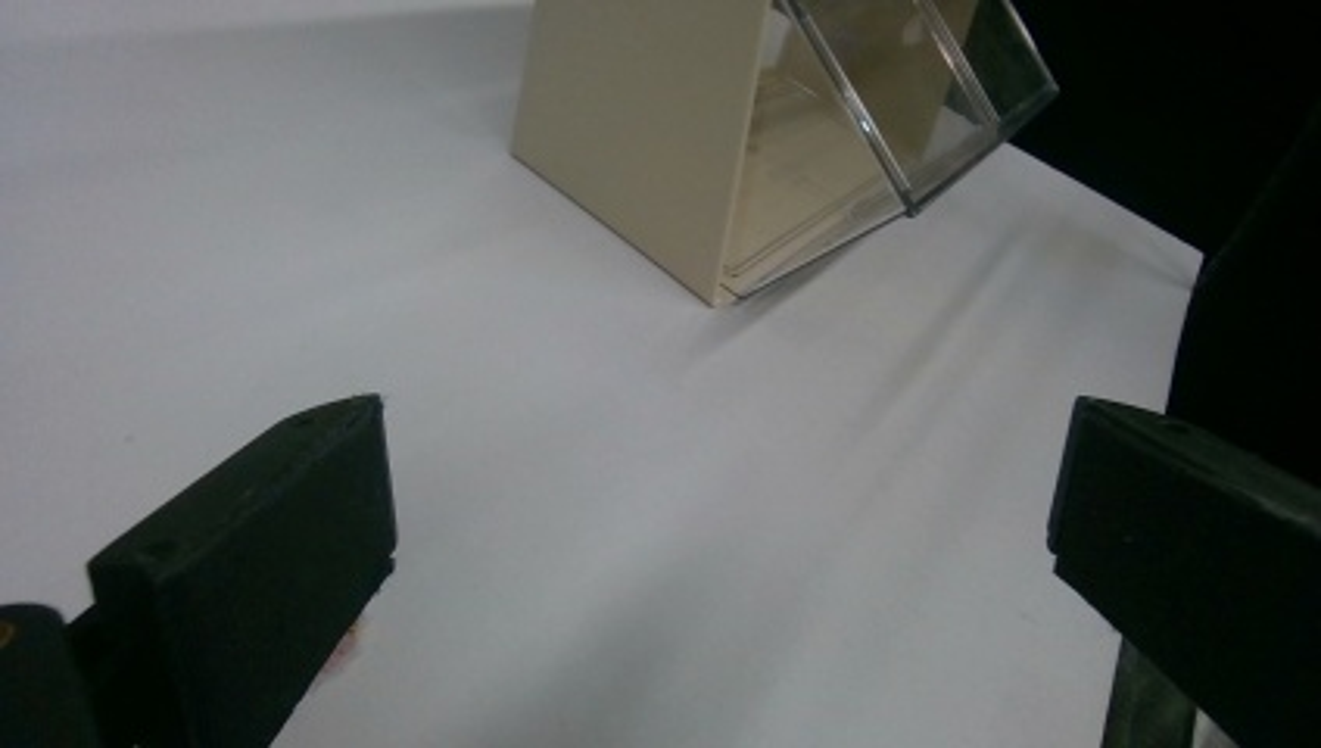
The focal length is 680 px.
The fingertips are 0.10 metres off the table.
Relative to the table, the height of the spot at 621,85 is 0.06 metres.
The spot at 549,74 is 0.05 metres above the table.
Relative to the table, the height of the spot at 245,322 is 0.00 metres.
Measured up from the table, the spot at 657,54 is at 0.08 metres.
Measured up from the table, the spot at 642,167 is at 0.04 metres.
